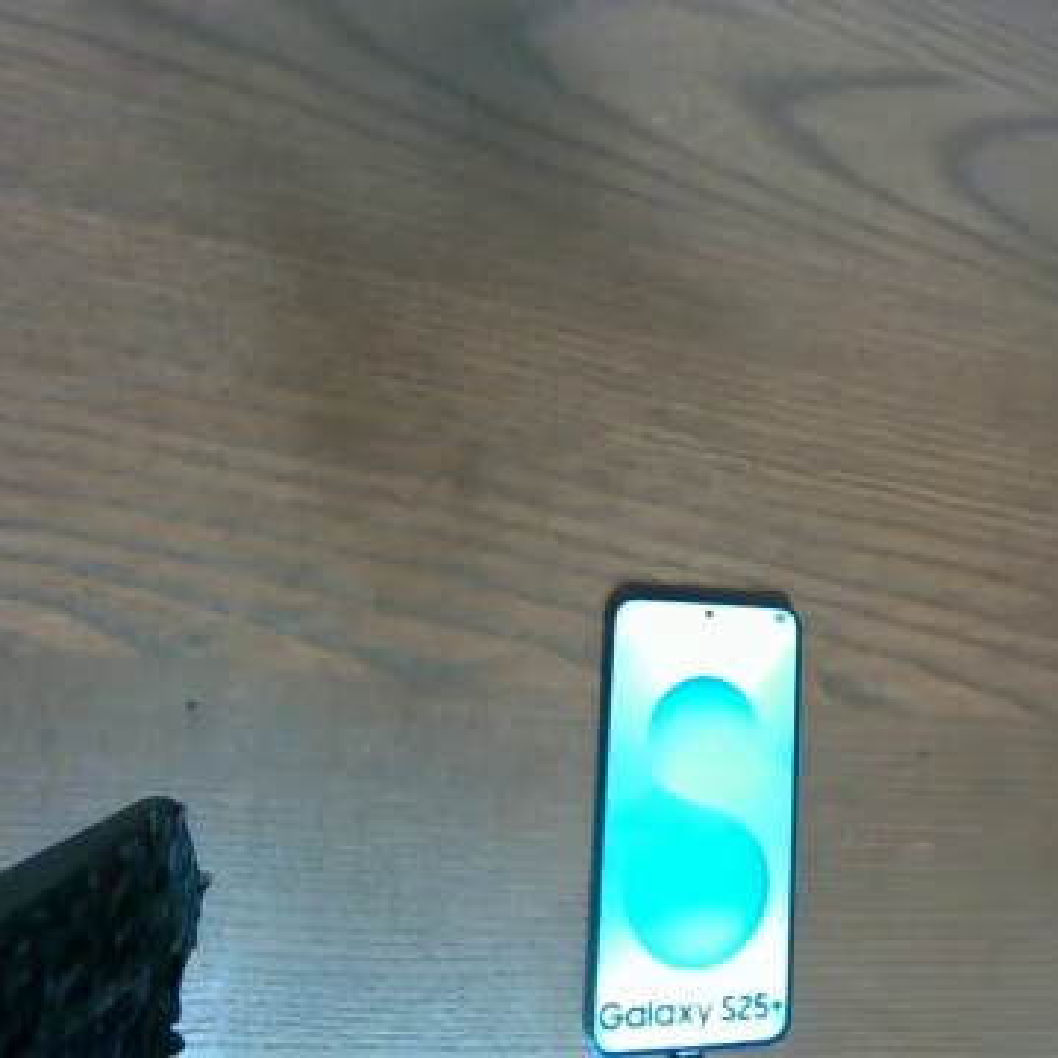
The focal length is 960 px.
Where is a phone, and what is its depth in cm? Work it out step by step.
Pixel: (700, 674)
Endpoints: (597, 818), (794, 827)
Span in pixels = √((794 − 597)² + (827 − 818)²) = 197 px
True span ≈ 7.4 cm
Distance from the camera = focal length × true span / span in pixels = 960 × 7.4 / 197 = 36.1 cm
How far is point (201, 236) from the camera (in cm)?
31.8
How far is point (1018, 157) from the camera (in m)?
0.44
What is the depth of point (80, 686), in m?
0.29
